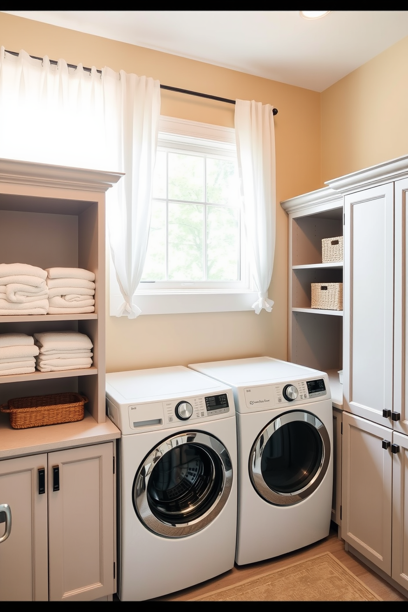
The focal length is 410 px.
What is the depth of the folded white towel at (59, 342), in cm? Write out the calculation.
Edges: (37, 345), (90, 339)
Physical size ≈ 23.6 cm
Size in the image = √((90 − 37)² + (345 − 339)²) = 53 px
Distance = focal length × physical size ÷ size in the image = 410 × 23.6 ÷ 53 = 182.6 cm
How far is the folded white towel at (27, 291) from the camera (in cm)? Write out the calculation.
Edges: (0, 293), (48, 293)
Physical size ≈ 20.0 cm
Size in the image = 48 − 0 = 48 px
Distance = focal length × physical size ÷ size in the image = 410 × 20.0 ÷ 48 = 170.8 cm
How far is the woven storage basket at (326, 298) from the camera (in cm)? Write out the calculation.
Edges: (311, 296), (342, 296)
Physical size ≈ 19.2 cm
Size in the image = 342 − 311 = 31 px
Distance = focal length × physical size ÷ size in the image = 410 × 19.2 ÷ 31 = 253.9 cm
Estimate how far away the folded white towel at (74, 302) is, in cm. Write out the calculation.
Edges: (48, 301), (94, 300)
Physical size ≈ 20.2 cm
Size in the image = √((94 − 48)² + (301 − 300)²) = 46 px
Distance = focal length × physical size ÷ size in the image = 410 × 20.2 ÷ 46 = 180.0 cm
